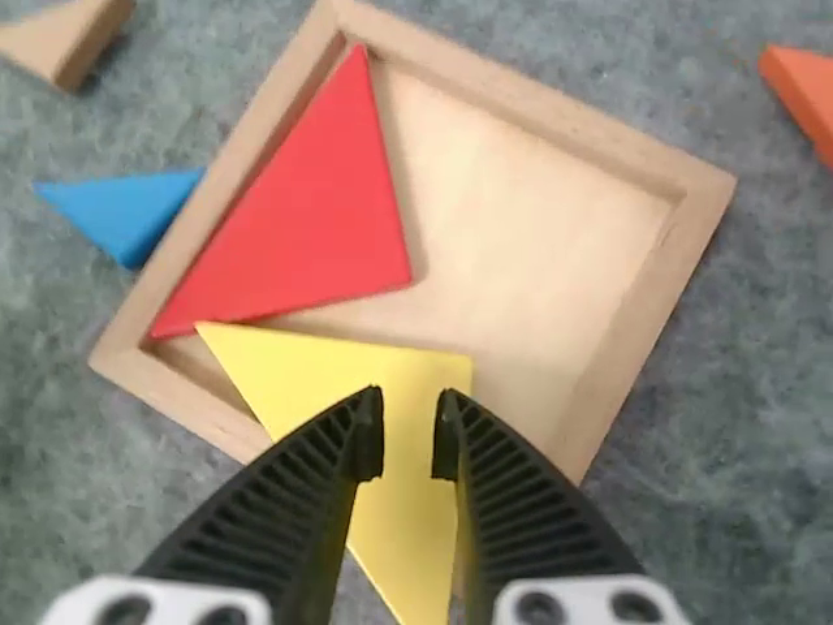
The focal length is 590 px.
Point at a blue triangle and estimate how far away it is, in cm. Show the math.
Pixel: (124, 210)
Edges: (118, 177), (127, 268)
Apparent size = √((127 - 118)² + (268 - 177)²) = 91 px
Real size ≈ 2.5 cm
Distance from the camera = focal length × real size / apparent size = 590 × 2.5 / 91 = 16.2 cm
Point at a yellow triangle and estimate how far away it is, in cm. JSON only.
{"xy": [314, 378], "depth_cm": 14.3}
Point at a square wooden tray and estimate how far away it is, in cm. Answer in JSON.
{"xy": [647, 306], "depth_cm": 14.5}
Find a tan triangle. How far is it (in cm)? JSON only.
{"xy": [59, 31], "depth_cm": 16.4}
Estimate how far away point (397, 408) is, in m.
0.140
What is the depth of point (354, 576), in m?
0.146
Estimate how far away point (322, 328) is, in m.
0.154
